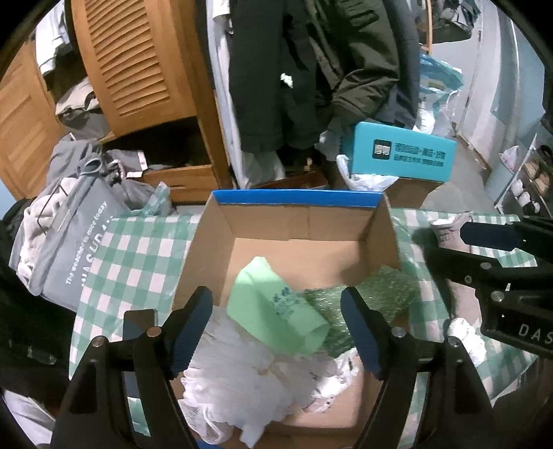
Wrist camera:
I want to know how far point (124, 345) is from the camera. Round it. Say it as you would aloud. Six centimetres
If I'm looking through this camera, how far away is the folded pale-green plastic bag at (276, 310)? Round it. Say it as you would aloud. Sixteen centimetres
how much further is the green-and-white checked cloth at (139, 256) than point (358, 270) from the cam
Round it. Say it as you would aloud. Six centimetres
